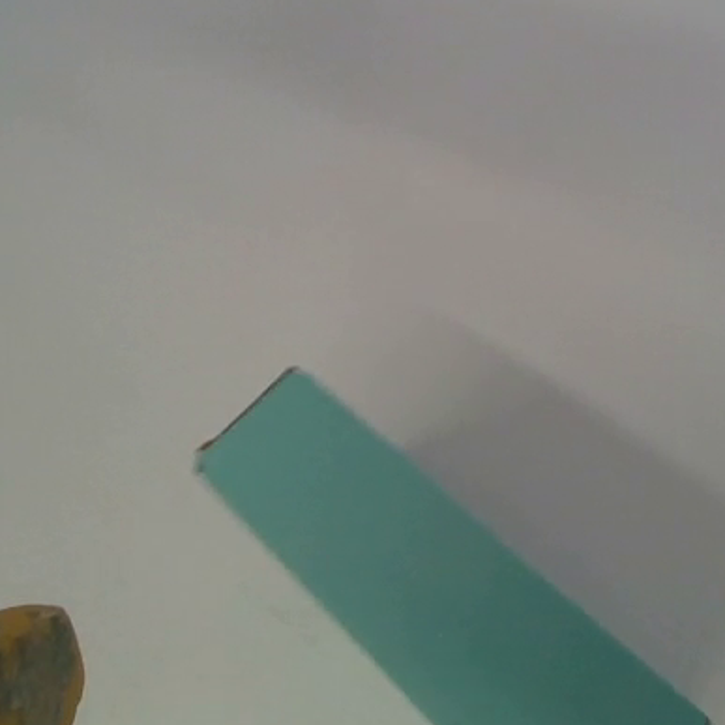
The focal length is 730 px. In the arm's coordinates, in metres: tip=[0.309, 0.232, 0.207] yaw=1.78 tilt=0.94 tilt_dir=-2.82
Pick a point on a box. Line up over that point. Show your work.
Box: at (456, 619)
Where the gripper would land: (504, 695)
Error right in the picture: about -0.011 m
Error up in the picture: about 0.017 m
Picture right, in the arm's axes = (cos(yaw), sin(yaw)) = (cos(1.78), sin(1.78)) = (-0.208, 0.978)
Picture up, in the arm's axes = (-sin(yaw), cos(yaw)) = (-0.978, -0.208)
Move = error right * picture right + error up * picture up = -0.011 * (-0.208, 0.978) + 0.017 * (-0.978, -0.208) = (-0.014, -0.014) m
New position = tip + move = (0.309, 0.232) + (-0.014, -0.014) = (0.295, 0.218) m
Length of the move = sqrt((-0.014)^2 + (-0.014)^2) = 0.01980 m
Already lined up (within 0.02 m)? 0.01980 < 0.02, so yes
